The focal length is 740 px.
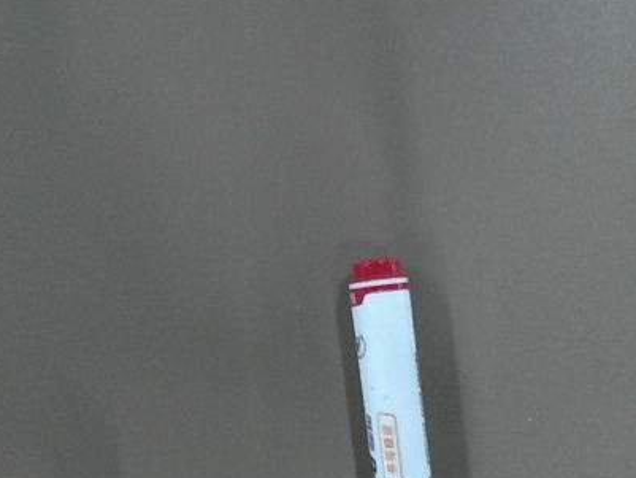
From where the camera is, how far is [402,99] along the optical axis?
0.203m

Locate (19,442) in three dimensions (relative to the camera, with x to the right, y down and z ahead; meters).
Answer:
(-0.080, 0.055, 0.200)

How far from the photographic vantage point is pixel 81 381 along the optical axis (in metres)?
0.200

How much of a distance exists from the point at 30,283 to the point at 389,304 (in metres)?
0.097

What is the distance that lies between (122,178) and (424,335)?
0.092m

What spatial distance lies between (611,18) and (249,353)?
13.4 cm

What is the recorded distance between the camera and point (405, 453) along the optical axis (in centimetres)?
17.8

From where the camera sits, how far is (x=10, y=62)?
0.690ft

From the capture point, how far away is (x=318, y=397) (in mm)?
196

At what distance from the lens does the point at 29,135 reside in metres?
0.208

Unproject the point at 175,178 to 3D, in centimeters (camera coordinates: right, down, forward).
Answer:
(-3.8, -1.6, 20.4)

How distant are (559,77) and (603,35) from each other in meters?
0.017

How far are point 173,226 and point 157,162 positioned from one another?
0.018 m

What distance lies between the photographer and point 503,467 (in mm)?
192

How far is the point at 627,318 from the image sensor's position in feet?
0.634

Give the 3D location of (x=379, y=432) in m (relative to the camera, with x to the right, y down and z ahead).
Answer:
(0.015, 0.048, 0.181)

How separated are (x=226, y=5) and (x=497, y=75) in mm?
76

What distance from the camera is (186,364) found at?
0.199 m
